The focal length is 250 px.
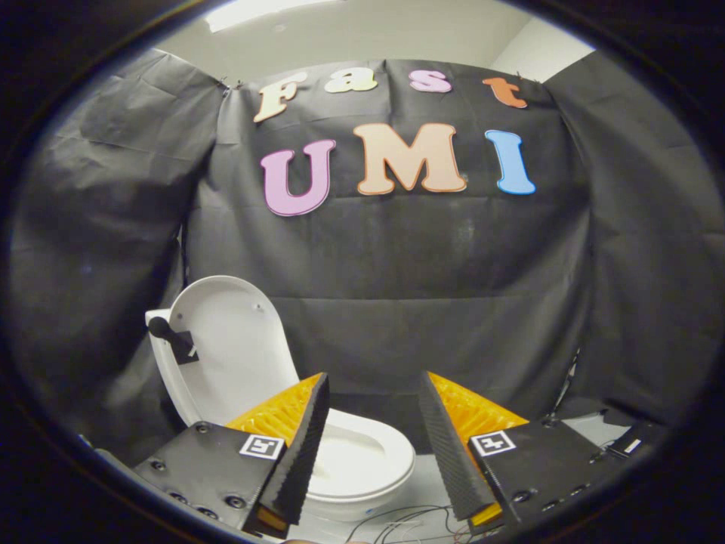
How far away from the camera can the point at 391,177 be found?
70.3 cm

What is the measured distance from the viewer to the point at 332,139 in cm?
72.8

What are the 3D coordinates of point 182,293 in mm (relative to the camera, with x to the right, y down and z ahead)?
(-376, 46, 415)

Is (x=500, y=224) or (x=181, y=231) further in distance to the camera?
(x=181, y=231)

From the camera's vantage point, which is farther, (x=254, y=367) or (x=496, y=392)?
(x=496, y=392)

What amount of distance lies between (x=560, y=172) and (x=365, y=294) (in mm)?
863

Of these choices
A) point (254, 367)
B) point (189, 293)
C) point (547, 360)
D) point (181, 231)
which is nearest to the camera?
point (189, 293)

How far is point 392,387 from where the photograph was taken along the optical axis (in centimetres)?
73.5

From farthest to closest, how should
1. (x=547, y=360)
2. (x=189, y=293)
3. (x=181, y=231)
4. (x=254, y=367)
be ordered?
(x=181, y=231) > (x=547, y=360) > (x=254, y=367) > (x=189, y=293)

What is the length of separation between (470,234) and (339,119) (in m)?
0.64

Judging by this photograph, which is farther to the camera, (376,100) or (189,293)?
(376,100)

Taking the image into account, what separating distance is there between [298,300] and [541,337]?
2.706ft

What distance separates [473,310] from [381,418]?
55.0cm

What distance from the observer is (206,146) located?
2.570 feet

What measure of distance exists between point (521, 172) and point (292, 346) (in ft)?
3.35

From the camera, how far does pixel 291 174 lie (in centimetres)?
78.9

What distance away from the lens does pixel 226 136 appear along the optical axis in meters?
0.82

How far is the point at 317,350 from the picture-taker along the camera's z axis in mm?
768

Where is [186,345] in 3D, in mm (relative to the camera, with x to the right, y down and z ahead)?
(-368, 168, 397)

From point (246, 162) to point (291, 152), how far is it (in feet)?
0.71

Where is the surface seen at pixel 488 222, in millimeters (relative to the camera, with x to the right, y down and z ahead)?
(376, -176, 666)

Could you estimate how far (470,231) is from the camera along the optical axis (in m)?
0.68

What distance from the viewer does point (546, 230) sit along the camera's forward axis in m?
0.63
